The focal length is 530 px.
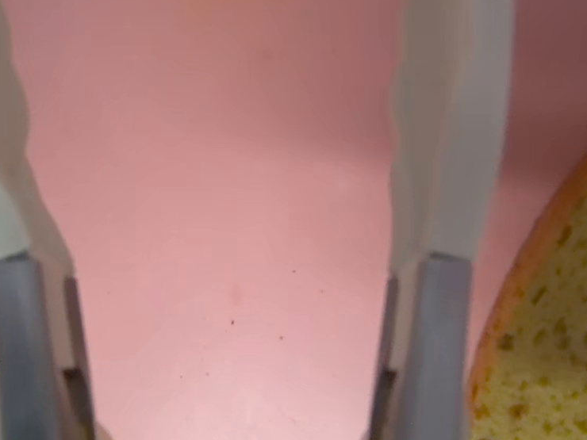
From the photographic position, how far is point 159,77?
15.8cm

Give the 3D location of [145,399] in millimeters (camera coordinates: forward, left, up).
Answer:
(179, 52, -59)

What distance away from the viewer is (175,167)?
0.161 metres

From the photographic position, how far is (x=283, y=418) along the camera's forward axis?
165 mm

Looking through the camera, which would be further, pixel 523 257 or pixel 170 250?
pixel 170 250

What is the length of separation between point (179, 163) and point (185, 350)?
57mm

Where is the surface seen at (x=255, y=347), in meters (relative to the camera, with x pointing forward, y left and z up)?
(0.164, 0.013, -0.037)

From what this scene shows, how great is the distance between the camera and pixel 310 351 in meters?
0.159

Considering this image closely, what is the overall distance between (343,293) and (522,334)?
0.049 meters

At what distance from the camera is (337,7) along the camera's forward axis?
141 millimetres

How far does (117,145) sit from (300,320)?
77 millimetres

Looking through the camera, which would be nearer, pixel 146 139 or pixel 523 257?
pixel 523 257

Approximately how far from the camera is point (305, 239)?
0.504 feet

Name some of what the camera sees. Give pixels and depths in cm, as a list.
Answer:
- bare pink tray [216,316]: 16.6 cm

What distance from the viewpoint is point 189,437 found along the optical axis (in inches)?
6.93

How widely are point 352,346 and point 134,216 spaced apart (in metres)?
0.078

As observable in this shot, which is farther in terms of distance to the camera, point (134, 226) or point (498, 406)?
point (134, 226)

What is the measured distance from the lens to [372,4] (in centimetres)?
13.9
